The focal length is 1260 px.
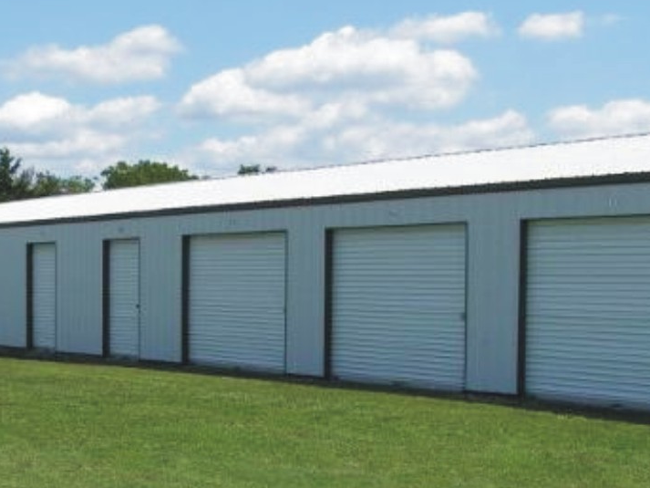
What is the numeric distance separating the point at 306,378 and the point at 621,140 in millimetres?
6870

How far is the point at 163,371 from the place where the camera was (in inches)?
972

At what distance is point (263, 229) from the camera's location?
76.2 feet

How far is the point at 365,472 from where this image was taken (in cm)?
1156

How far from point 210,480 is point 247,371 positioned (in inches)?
497

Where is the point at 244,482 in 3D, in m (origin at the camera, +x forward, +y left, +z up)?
(10.91, 0.70, -2.08)

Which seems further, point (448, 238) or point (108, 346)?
point (108, 346)

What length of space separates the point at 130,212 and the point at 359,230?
7388 mm

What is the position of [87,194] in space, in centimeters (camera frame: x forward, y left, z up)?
(3689, 703, 146)

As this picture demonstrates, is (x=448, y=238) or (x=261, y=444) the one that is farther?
(x=448, y=238)

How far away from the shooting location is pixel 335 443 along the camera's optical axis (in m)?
13.3

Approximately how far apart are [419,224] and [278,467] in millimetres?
9029

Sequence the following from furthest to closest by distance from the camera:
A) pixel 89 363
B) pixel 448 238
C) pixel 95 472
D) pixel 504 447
1. pixel 89 363
2. pixel 448 238
3. pixel 504 447
4. pixel 95 472

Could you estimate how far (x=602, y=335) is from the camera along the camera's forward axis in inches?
688

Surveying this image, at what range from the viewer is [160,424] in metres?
14.5

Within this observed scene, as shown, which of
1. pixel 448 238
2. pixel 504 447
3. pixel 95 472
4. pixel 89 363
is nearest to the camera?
pixel 95 472

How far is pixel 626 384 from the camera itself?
56.5 feet

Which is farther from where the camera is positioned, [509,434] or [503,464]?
[509,434]

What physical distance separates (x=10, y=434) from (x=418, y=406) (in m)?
6.00

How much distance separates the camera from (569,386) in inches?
705

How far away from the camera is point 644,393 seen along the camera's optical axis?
1696cm

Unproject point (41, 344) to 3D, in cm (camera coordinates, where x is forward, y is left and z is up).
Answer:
(3049, 696, -246)

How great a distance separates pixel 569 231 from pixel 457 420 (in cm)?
387
